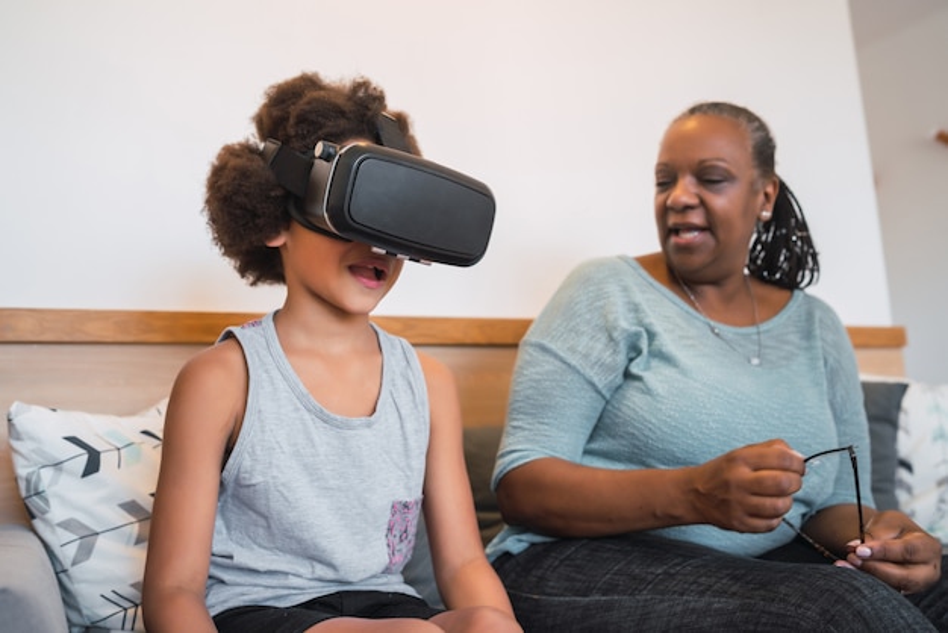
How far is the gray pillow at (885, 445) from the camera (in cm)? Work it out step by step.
Edges: (884, 380), (884, 510)
Real size: about 25.6 cm
Size in pixels = 510 - 380 = 130 px
Focal length: about 900 px
Depth = focal length * real size / size in pixels = 900 * 25.6 / 130 = 177.2 cm
